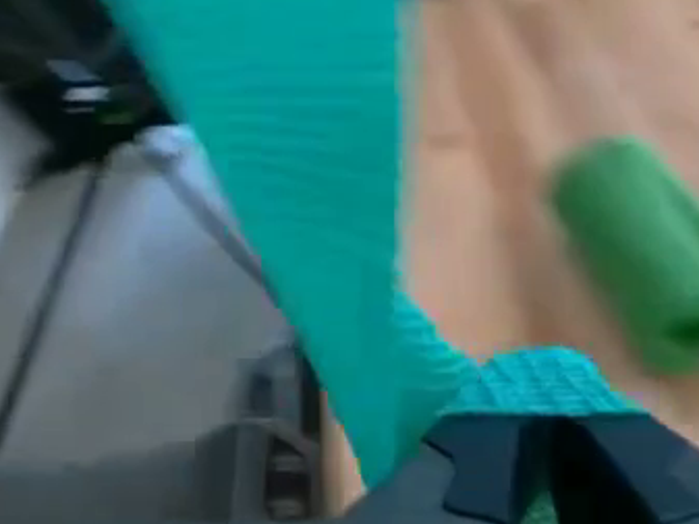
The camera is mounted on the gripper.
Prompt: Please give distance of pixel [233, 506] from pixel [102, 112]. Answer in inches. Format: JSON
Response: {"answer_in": 19.3}

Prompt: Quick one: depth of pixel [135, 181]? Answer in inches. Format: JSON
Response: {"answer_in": 97.3}

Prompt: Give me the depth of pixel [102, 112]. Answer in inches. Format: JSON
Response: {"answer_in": 25.1}

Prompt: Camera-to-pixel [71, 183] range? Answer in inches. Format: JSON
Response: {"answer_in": 108.3}

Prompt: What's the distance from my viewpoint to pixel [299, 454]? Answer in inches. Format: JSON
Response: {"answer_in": 10.6}

